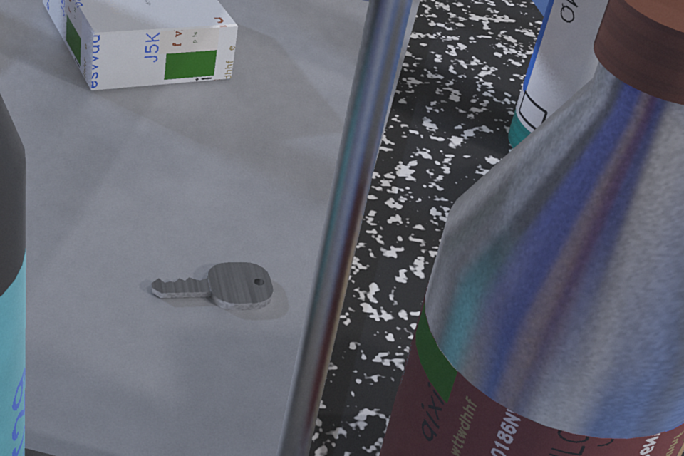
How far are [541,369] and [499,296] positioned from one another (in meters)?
0.016

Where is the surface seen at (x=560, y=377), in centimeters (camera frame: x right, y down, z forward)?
(4.2, 2.9, 21.5)

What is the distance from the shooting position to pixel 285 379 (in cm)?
38.1

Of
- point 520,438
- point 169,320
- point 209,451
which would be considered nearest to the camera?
point 520,438

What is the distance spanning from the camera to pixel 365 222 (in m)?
0.471

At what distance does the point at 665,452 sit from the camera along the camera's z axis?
234 mm

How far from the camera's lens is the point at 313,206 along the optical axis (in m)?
0.465

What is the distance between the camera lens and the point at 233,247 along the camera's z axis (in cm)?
43.3

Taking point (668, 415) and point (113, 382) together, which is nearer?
point (668, 415)

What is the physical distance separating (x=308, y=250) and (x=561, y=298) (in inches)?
9.29

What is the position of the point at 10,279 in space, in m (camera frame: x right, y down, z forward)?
(-0.069, 0.011, 0.232)

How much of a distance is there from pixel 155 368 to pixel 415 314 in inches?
4.21

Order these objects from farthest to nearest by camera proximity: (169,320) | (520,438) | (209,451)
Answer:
(169,320), (209,451), (520,438)

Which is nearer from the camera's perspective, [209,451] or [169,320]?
[209,451]

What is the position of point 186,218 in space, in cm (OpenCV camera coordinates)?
(-6.2, -0.4, 44.3)

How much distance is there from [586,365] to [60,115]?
33.1 centimetres

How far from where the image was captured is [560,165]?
0.697 ft

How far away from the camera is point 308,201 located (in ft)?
1.532

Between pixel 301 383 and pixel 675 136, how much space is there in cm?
13.2

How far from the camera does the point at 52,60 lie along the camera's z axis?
0.522 meters

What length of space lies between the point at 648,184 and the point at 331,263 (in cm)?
9.1

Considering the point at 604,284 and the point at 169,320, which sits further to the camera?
the point at 169,320

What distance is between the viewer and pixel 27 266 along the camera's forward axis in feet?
1.325
